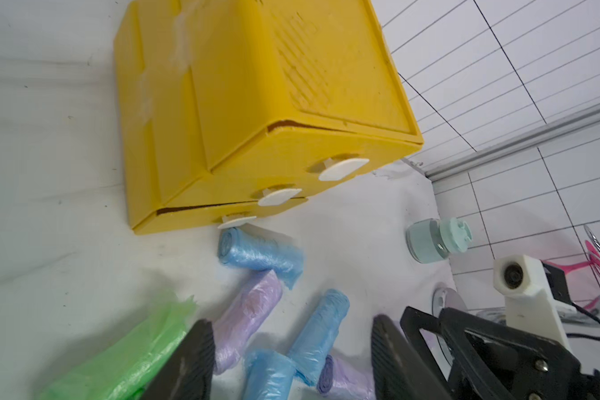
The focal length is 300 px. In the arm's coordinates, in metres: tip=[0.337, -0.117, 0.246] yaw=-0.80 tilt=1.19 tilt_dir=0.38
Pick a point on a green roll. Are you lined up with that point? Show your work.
Green roll: pixel (105, 383)
Going straight down, the gripper lands at: (82, 347)
Error right in the picture: about 0.012 m
Error up in the picture: about -0.020 m
Picture right, in the arm's axes = (cos(yaw), sin(yaw)) = (cos(-0.80), sin(-0.80)) = (0.697, -0.717)
Picture up, in the arm's axes = (-sin(yaw), cos(yaw)) = (0.717, 0.697)
Move = error right * picture right + error up * picture up = 0.012 * (0.697, -0.717) + (-0.020) * (0.717, 0.697) = (-0.006, -0.023) m
Target = tip + move = (0.337, -0.117) + (-0.006, -0.023) = (0.331, -0.140) m
Length of the move = sqrt((-0.006)^2 + (-0.023)^2) = 0.024 m
Lined up (within 0.02 m)? 0.024 >= 0.02, so no
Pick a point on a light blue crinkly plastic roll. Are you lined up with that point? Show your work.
Light blue crinkly plastic roll: pixel (269, 367)
Going straight down, the gripper lands at: (82, 347)
Error right in the picture: about 0.165 m
Error up in the picture: about -0.014 m
Picture right, in the arm's axes = (cos(yaw), sin(yaw)) = (cos(-0.80), sin(-0.80)) = (0.697, -0.717)
Picture up, in the arm's axes = (-sin(yaw), cos(yaw)) = (0.717, 0.697)
Move = error right * picture right + error up * picture up = 0.165 * (0.697, -0.717) + (-0.014) * (0.717, 0.697) = (0.105, -0.128) m
Target = tip + move = (0.337, -0.117) + (0.105, -0.128) = (0.442, -0.245) m
Length of the move = sqrt(0.105^2 + (-0.128)^2) = 0.166 m
Lined up (within 0.02 m)? 0.166 >= 0.02, so no
